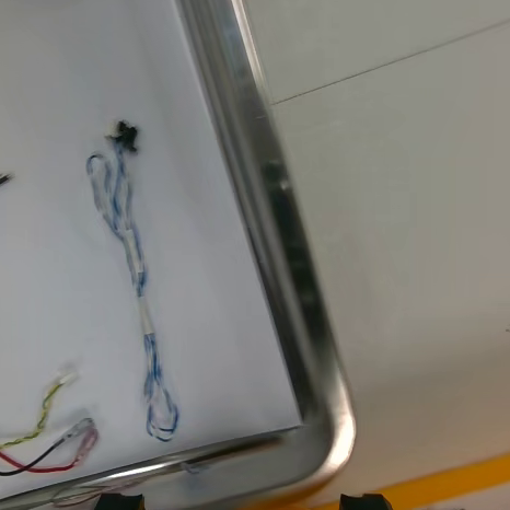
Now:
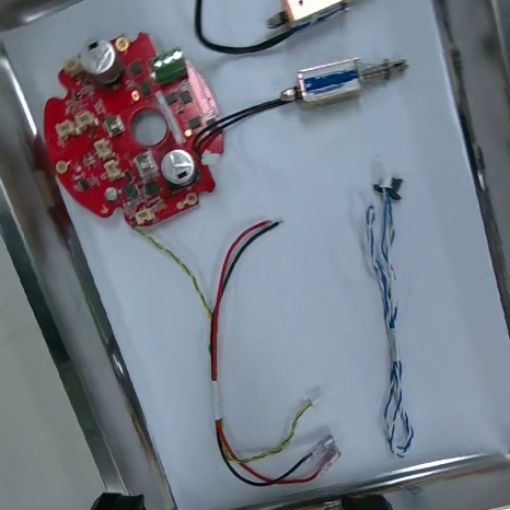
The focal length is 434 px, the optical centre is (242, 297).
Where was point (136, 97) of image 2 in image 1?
out of view
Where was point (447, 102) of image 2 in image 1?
[179, 41]
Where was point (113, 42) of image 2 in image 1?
out of view
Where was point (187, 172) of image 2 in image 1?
out of view
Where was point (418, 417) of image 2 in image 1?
[181, 395]
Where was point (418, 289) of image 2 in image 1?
[167, 252]
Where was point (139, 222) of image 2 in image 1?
out of view
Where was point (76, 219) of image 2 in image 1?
out of view
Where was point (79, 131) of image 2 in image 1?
out of view
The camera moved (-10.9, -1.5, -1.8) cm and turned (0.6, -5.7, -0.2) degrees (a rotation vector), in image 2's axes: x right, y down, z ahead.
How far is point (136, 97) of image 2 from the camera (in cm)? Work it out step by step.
In image 1: out of view, so can't triangulate
Depth by eye ~ 21.8 cm
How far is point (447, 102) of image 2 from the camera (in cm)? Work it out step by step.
In image 1: (179, 41)
Lens distortion: small
Without the rotation = (179, 41) rotated by (-0.6, 5.7, 0.2) degrees = (224, 49)
Shift in x = 224 - 447 = -223 px
Pixels from centre = 224 - 242 = -18 px
Depth = (focal length * move right - pixels from centre * move ahead) / shift = (434 * (-10.9) - (-18) * (-1.8)) / (-223) = (-4730.6 - 32.4) / (-223) = -4763 / (-223) = 21.4 cm
